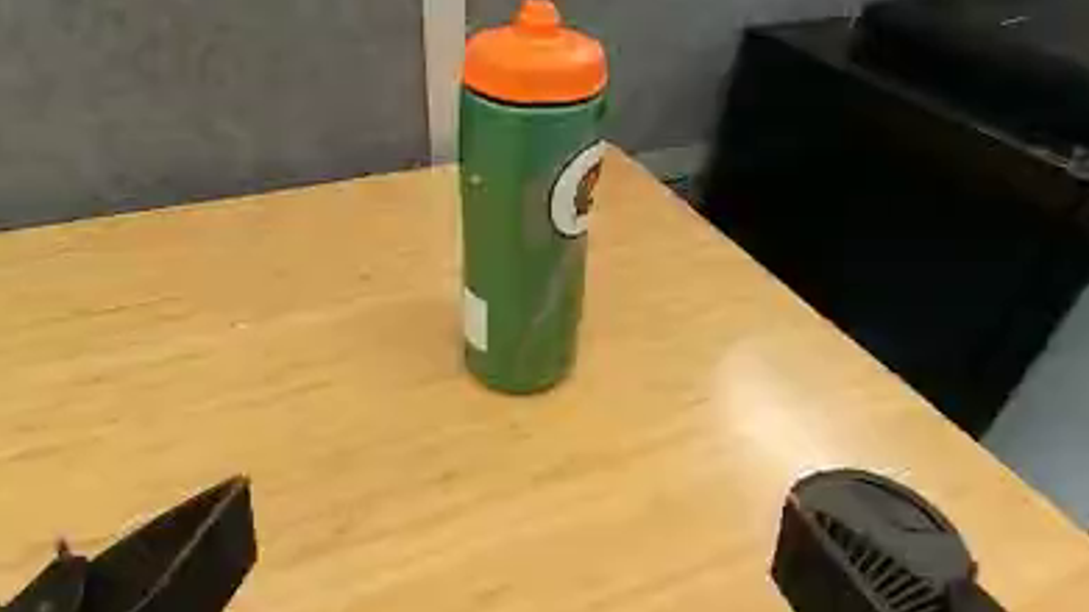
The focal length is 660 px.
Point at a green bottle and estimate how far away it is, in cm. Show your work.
Location: (530, 232)
Edge pixels: (460, 196), (591, 196)
Size in the image = 591 - 460 = 131 px
Physical size ~ 6.8 cm
Depth = focal length * physical size / size in the image = 660 * 6.8 / 131 = 34.3 cm
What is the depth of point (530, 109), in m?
0.303
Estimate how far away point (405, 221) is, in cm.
59.0
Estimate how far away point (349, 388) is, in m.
0.423
